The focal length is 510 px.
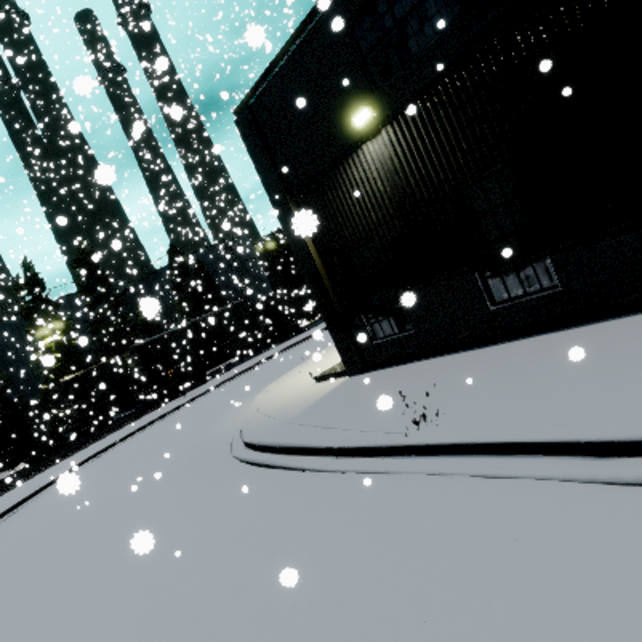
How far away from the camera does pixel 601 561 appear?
4.05m

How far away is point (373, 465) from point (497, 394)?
2.13 meters

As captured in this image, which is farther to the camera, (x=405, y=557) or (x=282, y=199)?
(x=282, y=199)

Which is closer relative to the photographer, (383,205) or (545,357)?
(545,357)

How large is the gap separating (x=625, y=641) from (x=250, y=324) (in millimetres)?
41762

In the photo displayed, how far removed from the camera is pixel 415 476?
22.7 feet

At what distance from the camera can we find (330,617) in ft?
14.8

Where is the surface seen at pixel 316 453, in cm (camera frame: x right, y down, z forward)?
(-12, 246, 924)

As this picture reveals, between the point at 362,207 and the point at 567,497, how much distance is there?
28.8 ft

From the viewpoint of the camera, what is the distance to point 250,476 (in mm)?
10030

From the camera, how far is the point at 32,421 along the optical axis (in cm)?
3412

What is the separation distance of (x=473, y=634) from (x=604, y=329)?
6803mm

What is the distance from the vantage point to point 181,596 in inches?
236

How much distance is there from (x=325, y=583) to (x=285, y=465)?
446 centimetres

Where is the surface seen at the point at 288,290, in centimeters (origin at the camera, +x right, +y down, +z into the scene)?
(-319, -255, 4750)

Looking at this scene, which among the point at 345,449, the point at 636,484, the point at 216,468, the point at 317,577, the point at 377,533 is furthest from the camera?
the point at 216,468

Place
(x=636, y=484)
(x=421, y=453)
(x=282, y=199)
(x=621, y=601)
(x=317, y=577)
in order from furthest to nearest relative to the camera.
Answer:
(x=282, y=199) → (x=421, y=453) → (x=317, y=577) → (x=636, y=484) → (x=621, y=601)

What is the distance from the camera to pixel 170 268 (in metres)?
56.6

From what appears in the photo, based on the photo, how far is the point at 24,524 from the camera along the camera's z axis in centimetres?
1528

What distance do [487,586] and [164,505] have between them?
8.18m

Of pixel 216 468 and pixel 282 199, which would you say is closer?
pixel 216 468

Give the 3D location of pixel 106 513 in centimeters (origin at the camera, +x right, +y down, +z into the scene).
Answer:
(-550, 493, 1203)

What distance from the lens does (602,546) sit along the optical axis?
4.22 metres
